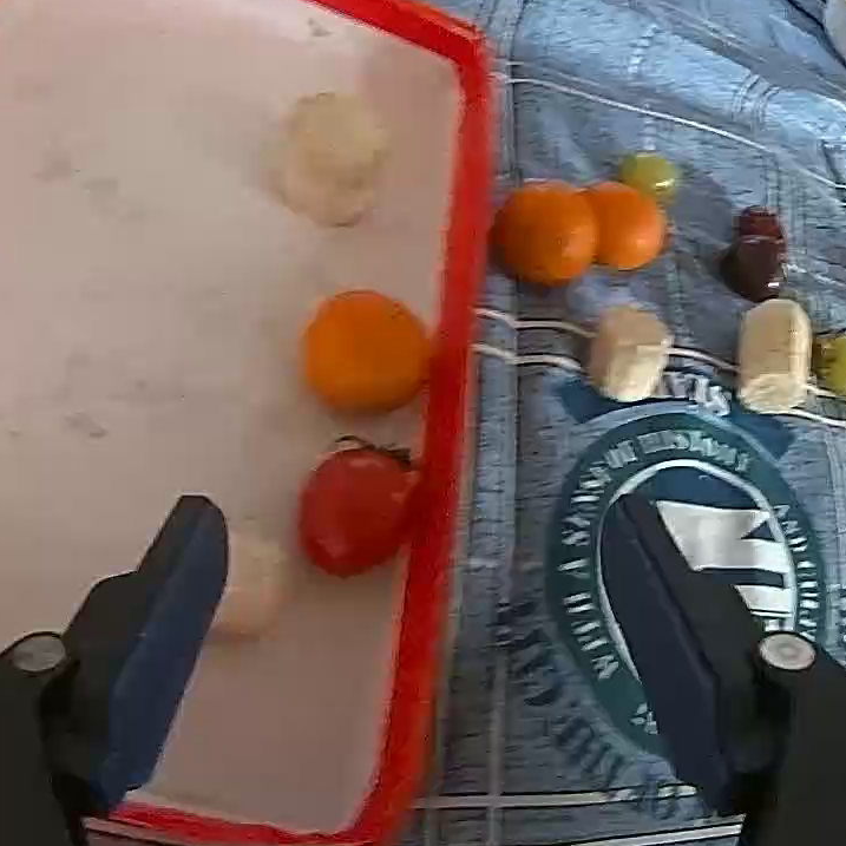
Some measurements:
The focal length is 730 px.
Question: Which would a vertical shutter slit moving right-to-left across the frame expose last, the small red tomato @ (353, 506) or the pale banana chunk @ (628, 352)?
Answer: the small red tomato

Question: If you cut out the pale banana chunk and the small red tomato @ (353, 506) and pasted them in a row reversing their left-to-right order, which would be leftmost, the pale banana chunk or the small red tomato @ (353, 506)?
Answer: the pale banana chunk

